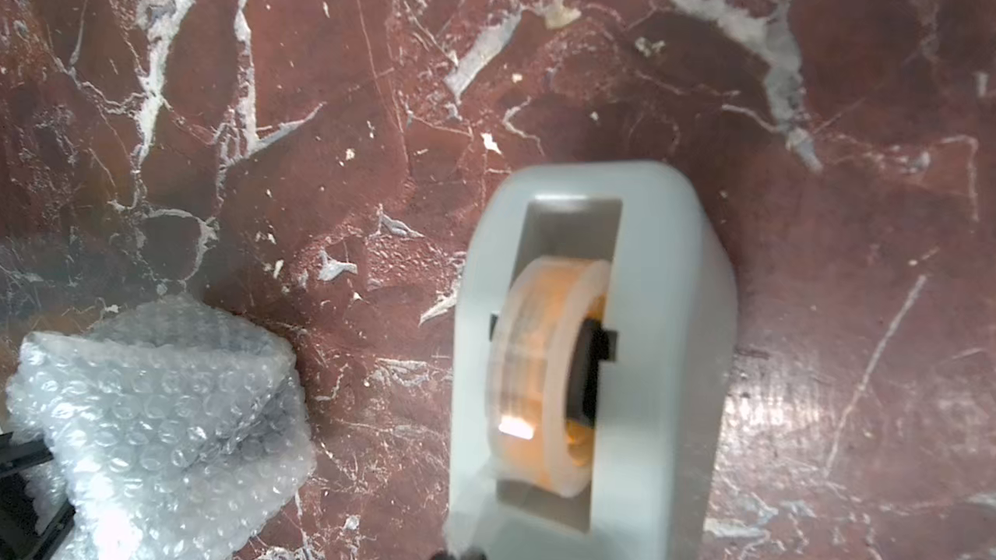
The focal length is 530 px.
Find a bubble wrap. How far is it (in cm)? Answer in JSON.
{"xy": [163, 400], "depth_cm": 22.2}
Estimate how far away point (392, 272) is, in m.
0.223
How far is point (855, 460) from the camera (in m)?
0.150
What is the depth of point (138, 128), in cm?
29.3
